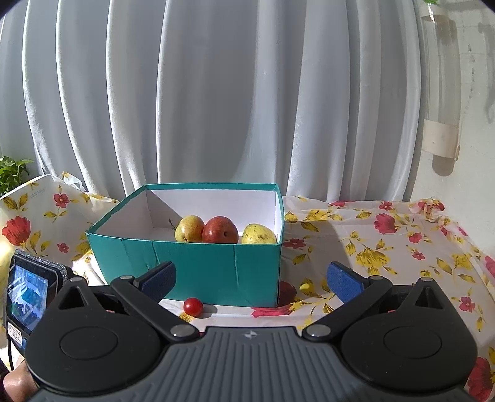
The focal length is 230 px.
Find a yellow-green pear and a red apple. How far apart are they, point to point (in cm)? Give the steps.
Yellow-green pear: pixel (188, 230), depth ≈ 41.2 cm
Red apple: pixel (220, 230), depth ≈ 40.1 cm
Offset across the image ≈ 6.0 cm
Depth offset = 41.2 − 40.1 = 1.1 cm
Distance = √(offset across the image² + depth offset²) = √(6.0² + 1.1²) = 6.1 cm
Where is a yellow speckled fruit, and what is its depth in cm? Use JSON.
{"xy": [259, 234], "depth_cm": 38.1}
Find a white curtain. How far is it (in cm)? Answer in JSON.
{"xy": [216, 92], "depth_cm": 49.4}
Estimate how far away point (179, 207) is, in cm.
48.2
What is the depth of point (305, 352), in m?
0.048
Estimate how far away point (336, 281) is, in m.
0.115
